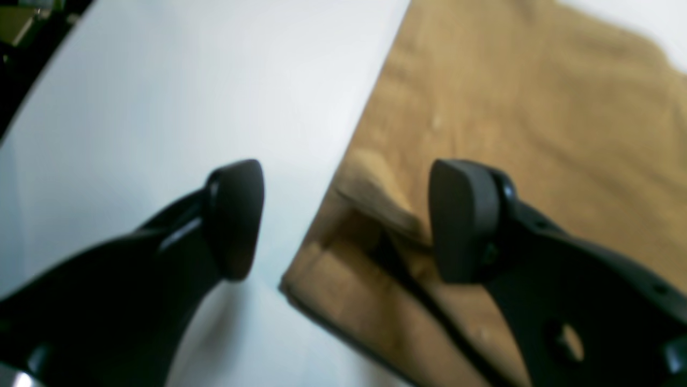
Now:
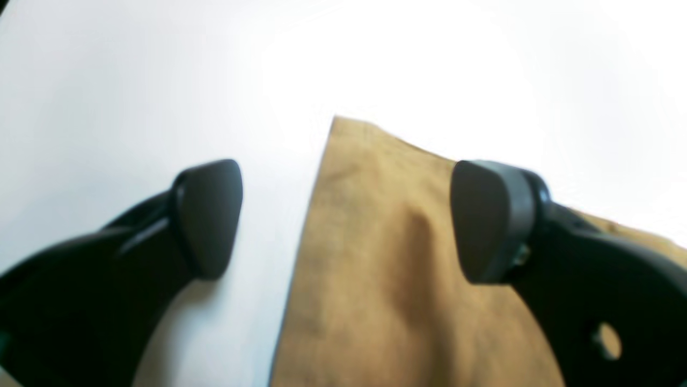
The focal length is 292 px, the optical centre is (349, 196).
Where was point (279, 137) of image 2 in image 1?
[304, 132]
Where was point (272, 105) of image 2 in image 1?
[302, 109]
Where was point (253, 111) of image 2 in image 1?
[287, 113]
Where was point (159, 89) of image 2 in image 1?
[220, 95]
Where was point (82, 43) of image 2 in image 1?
[171, 64]
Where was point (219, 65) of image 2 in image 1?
[266, 81]
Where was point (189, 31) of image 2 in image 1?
[248, 58]
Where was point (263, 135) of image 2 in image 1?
[292, 129]
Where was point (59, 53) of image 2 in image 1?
[155, 70]
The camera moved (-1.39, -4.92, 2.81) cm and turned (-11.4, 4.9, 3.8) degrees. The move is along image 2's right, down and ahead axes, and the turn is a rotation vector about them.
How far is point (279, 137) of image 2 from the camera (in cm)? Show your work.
Same point in image 1: (304, 132)
Lens distortion: small
With the camera's turn undone = (304, 132) rotated by (11.4, -4.9, -3.8) degrees = (267, 70)
Disparity in y = 70 − 137 = -67 px
Pixels from centre = 70 − 196 = -126 px
Depth = (focal length × move down − pixels from centre × move ahead) ÷ disparity = (292 × (-4.92) − (-126) × 2.81) ÷ (-67) = (-1436.64 − (-354.06)) ÷ (-67) = -1082.58 ÷ (-67) = 16.2 cm
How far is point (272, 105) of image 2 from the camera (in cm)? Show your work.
Same point in image 1: (302, 109)
Lens distortion: small
With the camera's turn undone = (302, 109) rotated by (11.4, -4.9, -3.8) degrees = (262, 43)
Disparity in y = 43 − 105 = -62 px
Pixels from centre = 43 − 196 = -153 px
Depth = (focal length × move down − pixels from centre × move ahead) ÷ disparity = (292 × (-4.92) − (-153) × 2.81) ÷ (-62) = (-1436.64 − (-429.93)) ÷ (-62) = -1006.71 ÷ (-62) = 16.2 cm
